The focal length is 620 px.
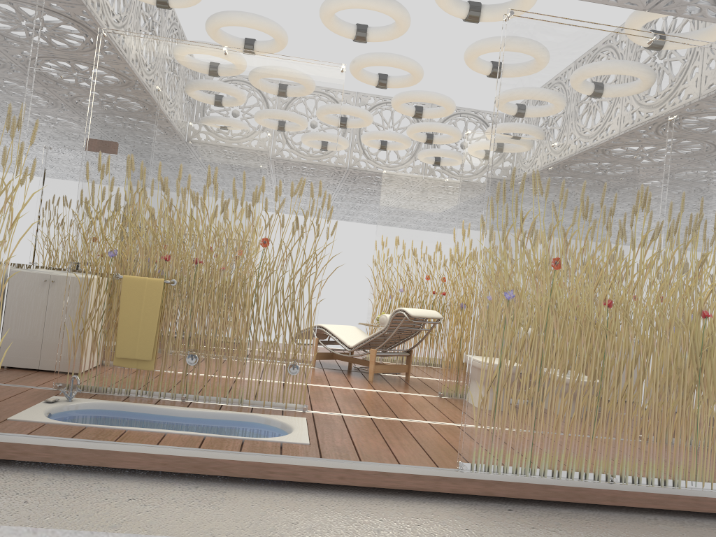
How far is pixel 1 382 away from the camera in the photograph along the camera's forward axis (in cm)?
444

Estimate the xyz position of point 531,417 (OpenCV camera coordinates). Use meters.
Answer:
(0.97, 0.83, 3.46)

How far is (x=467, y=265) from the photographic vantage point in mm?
6005

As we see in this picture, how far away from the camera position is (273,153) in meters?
4.58

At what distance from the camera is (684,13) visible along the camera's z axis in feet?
12.2

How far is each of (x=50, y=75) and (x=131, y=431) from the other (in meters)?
3.71

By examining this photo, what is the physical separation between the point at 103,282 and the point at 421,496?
8.68 feet

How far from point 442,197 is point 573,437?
5.42 metres

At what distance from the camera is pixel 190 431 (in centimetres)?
384

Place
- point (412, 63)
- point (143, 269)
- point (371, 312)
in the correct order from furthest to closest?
point (371, 312)
point (412, 63)
point (143, 269)

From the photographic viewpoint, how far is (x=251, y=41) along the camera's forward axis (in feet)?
18.6

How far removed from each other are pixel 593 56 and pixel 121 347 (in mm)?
3579

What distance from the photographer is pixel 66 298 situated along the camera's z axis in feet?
14.4

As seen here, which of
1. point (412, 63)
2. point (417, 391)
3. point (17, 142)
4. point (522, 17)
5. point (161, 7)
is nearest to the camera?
point (17, 142)

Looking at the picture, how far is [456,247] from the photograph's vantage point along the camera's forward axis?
600 centimetres

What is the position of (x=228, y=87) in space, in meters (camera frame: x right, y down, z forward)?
(-0.95, -1.33, 4.55)

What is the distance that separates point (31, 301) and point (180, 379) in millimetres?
1564

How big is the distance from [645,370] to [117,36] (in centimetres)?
416

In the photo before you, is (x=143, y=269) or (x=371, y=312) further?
(x=371, y=312)

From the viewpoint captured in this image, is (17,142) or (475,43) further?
(475,43)

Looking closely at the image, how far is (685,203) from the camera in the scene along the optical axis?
3591 mm

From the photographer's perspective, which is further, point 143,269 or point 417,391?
point 417,391

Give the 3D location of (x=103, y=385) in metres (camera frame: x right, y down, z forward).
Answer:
(-1.81, 0.83, 4.40)
